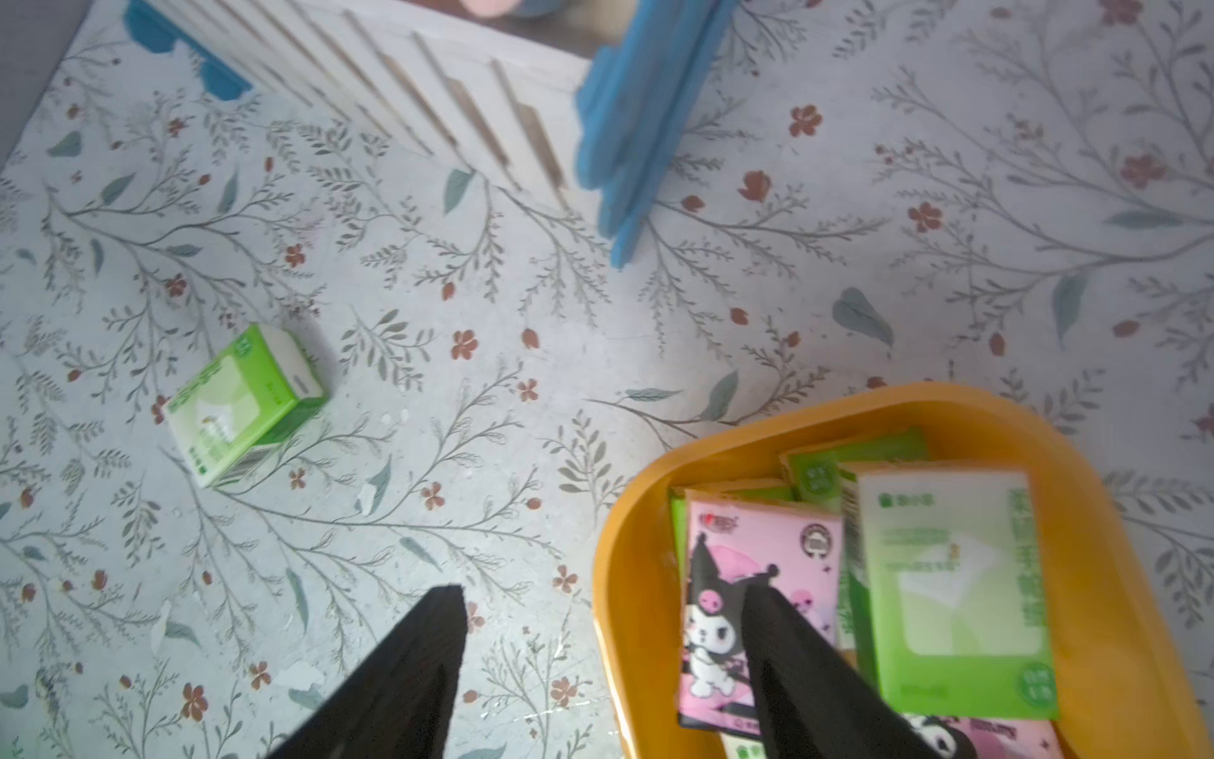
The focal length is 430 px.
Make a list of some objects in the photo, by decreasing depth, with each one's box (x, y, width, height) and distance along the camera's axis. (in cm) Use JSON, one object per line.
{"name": "green box", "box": [166, 324, 162, 163], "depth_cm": 22.9}
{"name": "green box", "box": [780, 428, 149, 223], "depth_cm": 17.5}
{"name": "pink cartoon box", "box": [678, 490, 164, 246], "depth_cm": 15.0}
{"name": "white and blue crate", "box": [126, 0, 611, 267], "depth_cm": 14.8}
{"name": "green box", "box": [840, 464, 218, 256], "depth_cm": 13.8}

